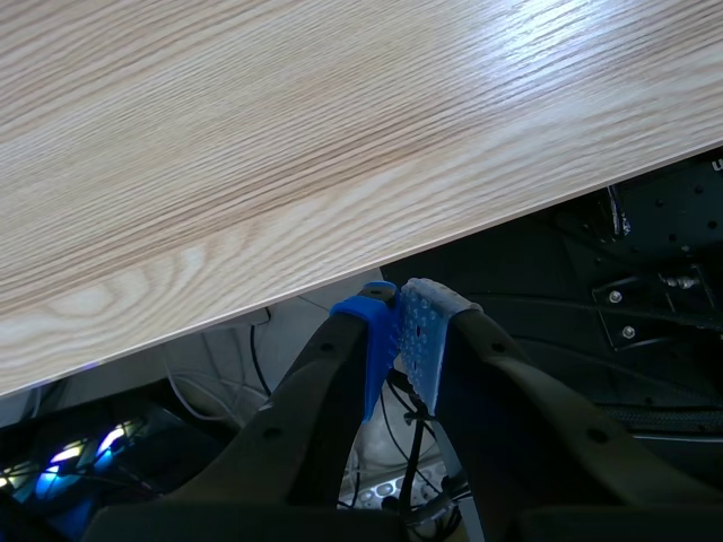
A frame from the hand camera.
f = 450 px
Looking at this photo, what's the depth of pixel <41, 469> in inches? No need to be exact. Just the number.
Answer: 29
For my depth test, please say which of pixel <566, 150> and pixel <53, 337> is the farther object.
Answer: pixel <53, 337>
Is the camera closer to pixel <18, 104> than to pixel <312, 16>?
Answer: Nope
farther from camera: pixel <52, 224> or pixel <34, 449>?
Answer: pixel <34, 449>
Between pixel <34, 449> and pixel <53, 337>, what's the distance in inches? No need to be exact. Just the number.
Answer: 28
